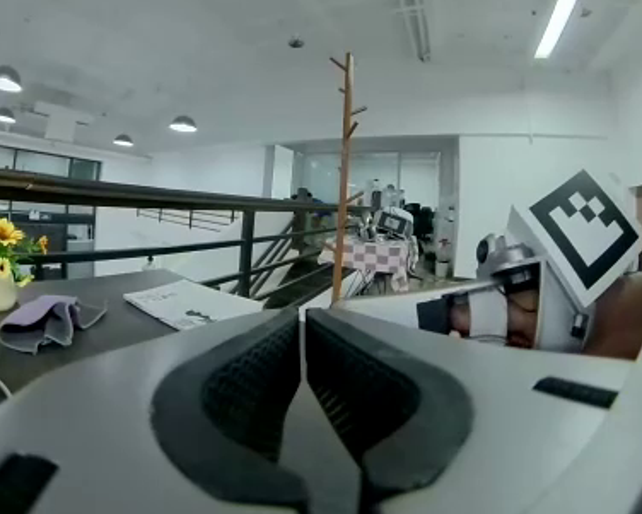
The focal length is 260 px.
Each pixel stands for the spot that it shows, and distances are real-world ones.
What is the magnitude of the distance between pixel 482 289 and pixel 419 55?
4412 mm

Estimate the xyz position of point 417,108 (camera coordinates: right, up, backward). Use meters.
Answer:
(1.536, 2.188, -3.411)

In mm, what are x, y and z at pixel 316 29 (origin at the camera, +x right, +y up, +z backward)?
(-4, 3178, -2758)

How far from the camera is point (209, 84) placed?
420.9cm

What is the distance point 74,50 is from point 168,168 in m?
3.208

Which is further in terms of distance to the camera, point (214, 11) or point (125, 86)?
point (125, 86)

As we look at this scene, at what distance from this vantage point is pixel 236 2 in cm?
214.2

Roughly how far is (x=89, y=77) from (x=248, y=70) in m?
3.429

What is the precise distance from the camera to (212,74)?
12.609 feet

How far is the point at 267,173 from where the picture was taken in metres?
4.383

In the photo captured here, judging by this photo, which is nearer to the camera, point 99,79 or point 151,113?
point 99,79

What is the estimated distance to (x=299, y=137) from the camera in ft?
13.497

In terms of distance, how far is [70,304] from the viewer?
322 millimetres

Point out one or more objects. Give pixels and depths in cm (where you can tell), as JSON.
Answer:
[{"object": "grey cloth", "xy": [46, 320]}, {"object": "printed sheet", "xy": [188, 303], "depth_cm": 54.8}, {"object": "wooden coat stand", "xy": [344, 178]}]

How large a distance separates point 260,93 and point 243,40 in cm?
116.5

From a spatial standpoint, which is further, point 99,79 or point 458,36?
point 99,79

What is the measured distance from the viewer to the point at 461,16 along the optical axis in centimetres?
216.6

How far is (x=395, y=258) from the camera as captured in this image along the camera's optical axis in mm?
1876
